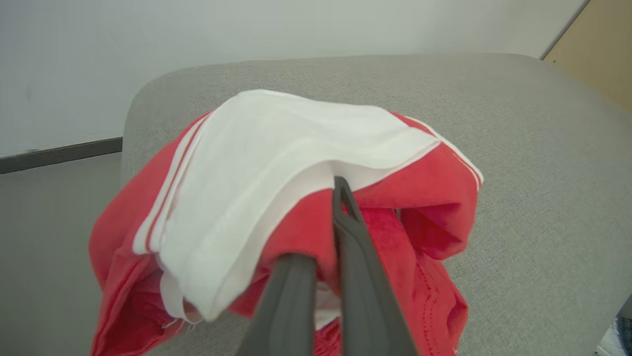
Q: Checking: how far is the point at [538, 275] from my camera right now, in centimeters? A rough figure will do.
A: 22 centimeters
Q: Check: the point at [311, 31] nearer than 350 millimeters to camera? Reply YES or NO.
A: NO
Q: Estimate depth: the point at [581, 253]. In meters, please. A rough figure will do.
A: 0.24 meters
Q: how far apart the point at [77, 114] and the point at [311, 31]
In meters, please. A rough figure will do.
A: 0.56 meters
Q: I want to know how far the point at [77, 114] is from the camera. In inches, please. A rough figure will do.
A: 21 inches
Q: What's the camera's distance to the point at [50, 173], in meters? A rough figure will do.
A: 0.57 meters
